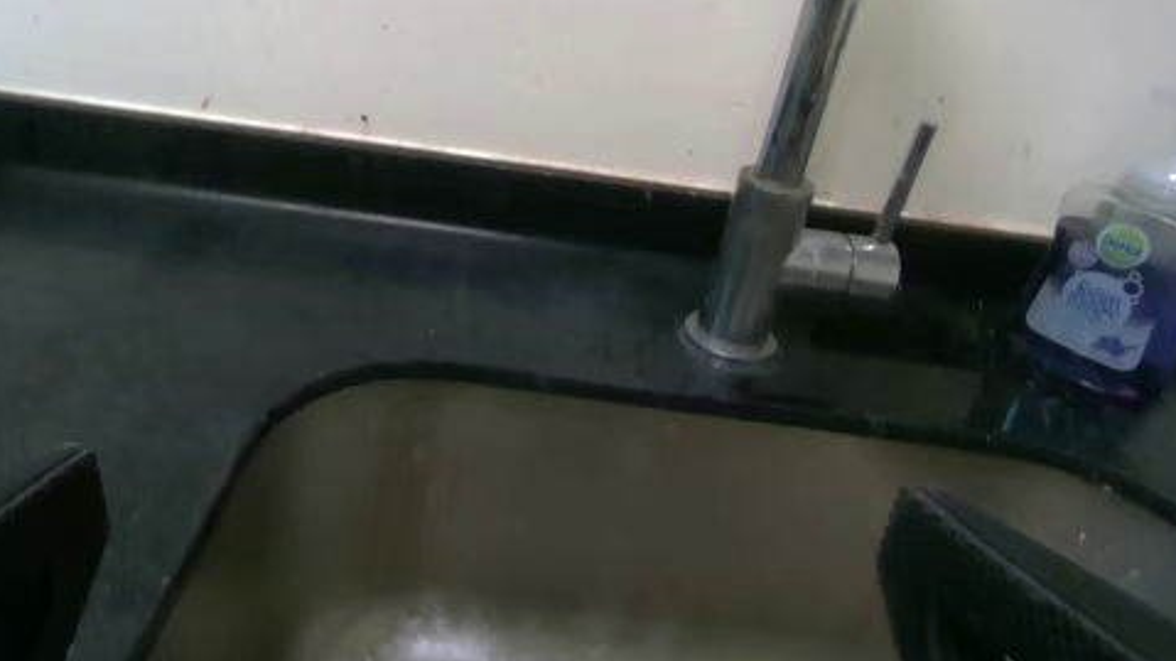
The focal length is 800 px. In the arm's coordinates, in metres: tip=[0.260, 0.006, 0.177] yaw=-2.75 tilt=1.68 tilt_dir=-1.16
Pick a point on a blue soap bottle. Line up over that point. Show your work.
Blue soap bottle: pixel (1142, 256)
Spot straight below the gripper: below the picture
Gap right in the picture ≈ 0.269 m
Gap up in the picture ≈ 0.245 m
Picture right, in the arm's axes = (cos(yaw), sin(yaw)) = (cos(-2.75), sin(-2.75)) = (-0.924, -0.382)
Picture up, in the arm's axes = (-sin(yaw), cos(yaw)) = (0.382, -0.924)
Move = gap right · picture right + gap up · picture up = 0.269 · (-0.924, -0.382) + 0.245 · (0.382, -0.924) = (-0.155, -0.329) m
Target = tip + move = (0.260, 0.006) + (-0.155, -0.329) = (0.105, -0.323) m
Distance to move = √((-0.155)² + (-0.329)²) = 0.364 m
Already lined up (within 0.02 m)? 0.364 ≥ 0.02, so no
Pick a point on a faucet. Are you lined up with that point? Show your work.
Faucet: pixel (777, 254)
Spot straight below the gripper: below the picture
Gap right in the picture ≈ 0.108 m
Gap up in the picture ≈ 0.227 m
Picture right, in the arm's axes = (cos(yaw), sin(yaw)) = (cos(-2.75), sin(-2.75)) = (-0.924, -0.382)
Picture up, in the arm's axes = (-sin(yaw), cos(yaw)) = (0.382, -0.924)
Move = gap right · picture right + gap up · picture up = 0.108 · (-0.924, -0.382) + 0.227 · (0.382, -0.924) = (-0.013, -0.251) m
Target = tip + move = (0.260, 0.006) + (-0.013, -0.251) = (0.247, -0.245) m
Distance to move = √((-0.013)² + (-0.251)²) = 0.251 m
Lined up (within 0.02 m)? 0.251 ≥ 0.02, so no
